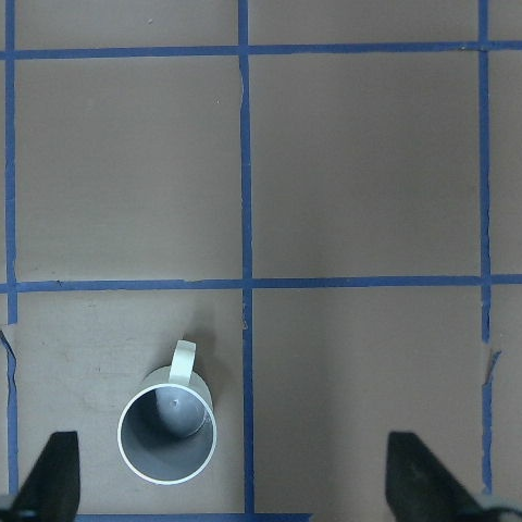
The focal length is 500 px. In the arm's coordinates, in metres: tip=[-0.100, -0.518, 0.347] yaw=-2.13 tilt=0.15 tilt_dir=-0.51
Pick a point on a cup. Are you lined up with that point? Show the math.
Cup: pixel (169, 437)
Spot straight below the gripper: (208, 330)
Offset right in the image ≈ -0.042 m
Offset up in the image ≈ -0.106 m
Image right, in the arm's axes = (cos(yaw), sin(yaw)) = (cos(-2.13), sin(-2.13)) = (-0.531, -0.848)
Image up, in the arm's axes = (-sin(yaw), cos(yaw)) = (0.848, -0.531)
Move = offset right * image right + offset up * image up = -0.042 * (-0.531, -0.848) + (-0.106) * (0.848, -0.531) = (-0.068, 0.092) m
Target = tip + move = (-0.100, -0.518) + (-0.068, 0.092) = (-0.168, -0.426) m
Distance to move = sqrt((-0.068)^2 + 0.092^2) = 0.114 m
Lined up (within 0.02 m)? 0.114 >= 0.02, so no
